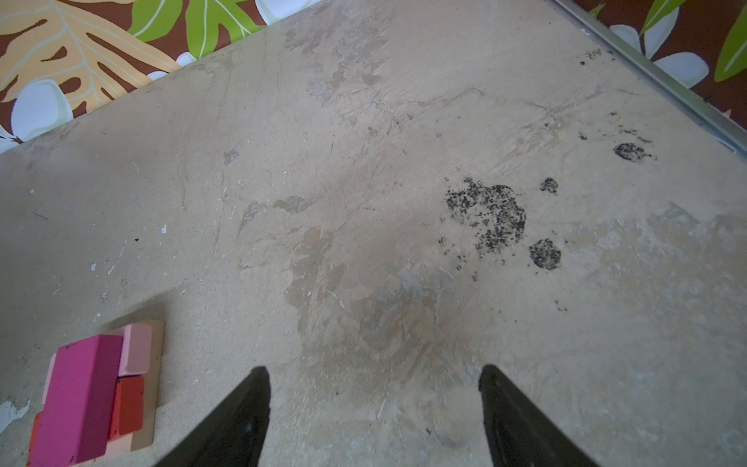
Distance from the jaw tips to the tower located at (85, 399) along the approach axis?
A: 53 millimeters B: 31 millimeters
B
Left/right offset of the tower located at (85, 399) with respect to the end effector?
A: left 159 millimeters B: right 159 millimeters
A
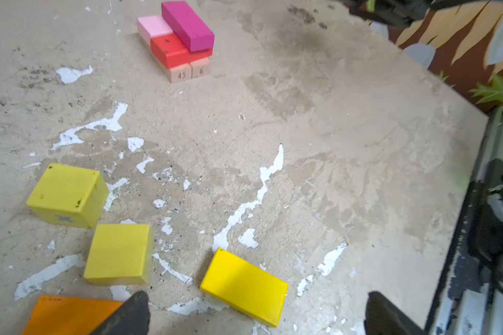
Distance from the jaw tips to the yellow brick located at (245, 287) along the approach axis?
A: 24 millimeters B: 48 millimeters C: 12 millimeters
B
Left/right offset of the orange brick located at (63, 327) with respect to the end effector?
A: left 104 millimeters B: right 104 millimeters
A
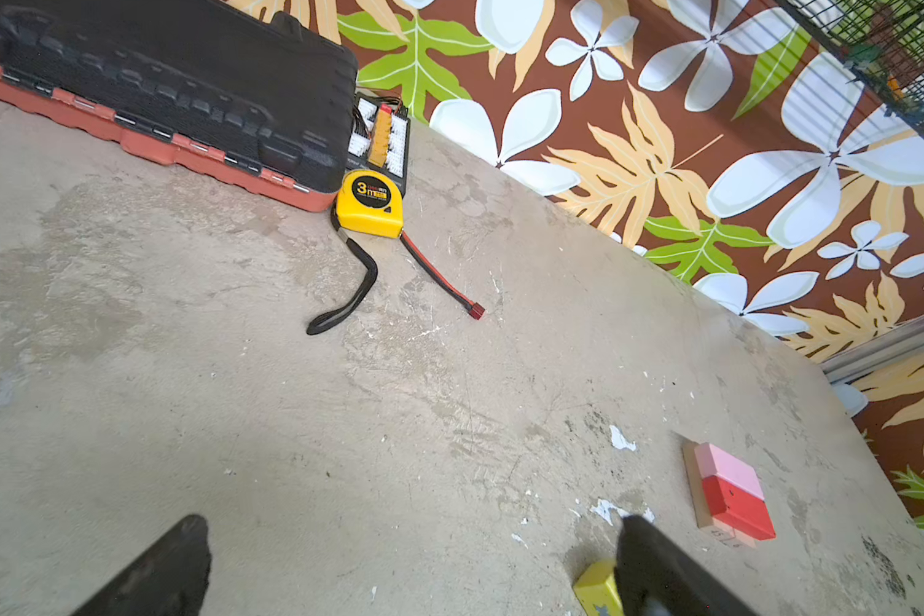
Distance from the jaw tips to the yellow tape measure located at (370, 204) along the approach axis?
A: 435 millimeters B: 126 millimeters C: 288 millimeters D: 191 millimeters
C
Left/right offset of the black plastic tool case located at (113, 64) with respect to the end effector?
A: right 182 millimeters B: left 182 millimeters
B
